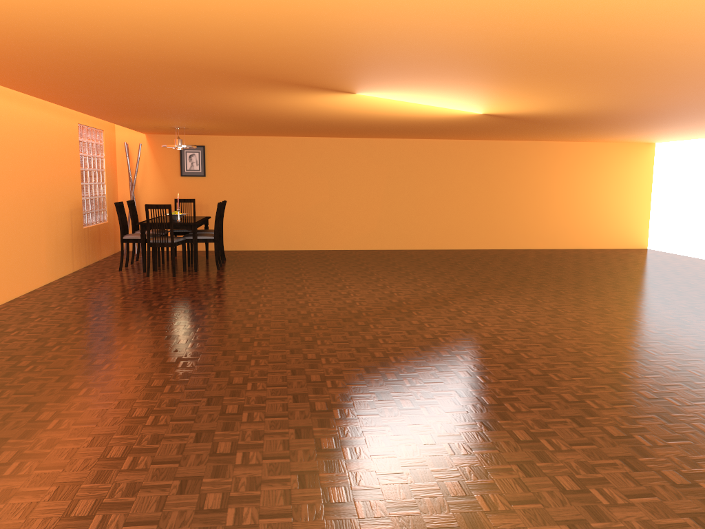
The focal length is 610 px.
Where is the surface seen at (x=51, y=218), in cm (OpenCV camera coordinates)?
(-314, -48, 636)

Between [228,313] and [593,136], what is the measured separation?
20.0ft

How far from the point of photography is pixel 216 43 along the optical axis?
2879 mm

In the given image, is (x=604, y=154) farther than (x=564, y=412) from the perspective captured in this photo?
Yes

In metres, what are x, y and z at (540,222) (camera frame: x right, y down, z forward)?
(3.02, -0.68, 9.81)

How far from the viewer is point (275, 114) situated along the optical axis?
19.9 feet

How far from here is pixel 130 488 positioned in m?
2.14

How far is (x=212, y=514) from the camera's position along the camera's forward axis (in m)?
1.98

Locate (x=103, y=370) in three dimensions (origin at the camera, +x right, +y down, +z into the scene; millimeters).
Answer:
(-1410, 599, 3459)

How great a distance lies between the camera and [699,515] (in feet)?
6.58

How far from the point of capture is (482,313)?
505cm

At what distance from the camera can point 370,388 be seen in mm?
3204

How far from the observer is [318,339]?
4157mm

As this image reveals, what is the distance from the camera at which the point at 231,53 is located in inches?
123

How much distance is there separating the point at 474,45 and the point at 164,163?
23.0 feet

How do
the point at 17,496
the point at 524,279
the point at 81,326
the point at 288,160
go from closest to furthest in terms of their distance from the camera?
the point at 17,496
the point at 81,326
the point at 524,279
the point at 288,160

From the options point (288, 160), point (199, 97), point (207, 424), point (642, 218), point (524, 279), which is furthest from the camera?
point (642, 218)

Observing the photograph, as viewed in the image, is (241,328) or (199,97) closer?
(241,328)

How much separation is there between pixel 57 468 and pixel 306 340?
2026 millimetres

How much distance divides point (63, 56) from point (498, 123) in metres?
4.75

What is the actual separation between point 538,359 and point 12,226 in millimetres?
4590

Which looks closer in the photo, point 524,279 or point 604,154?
point 524,279

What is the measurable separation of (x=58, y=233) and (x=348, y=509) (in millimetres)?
5631
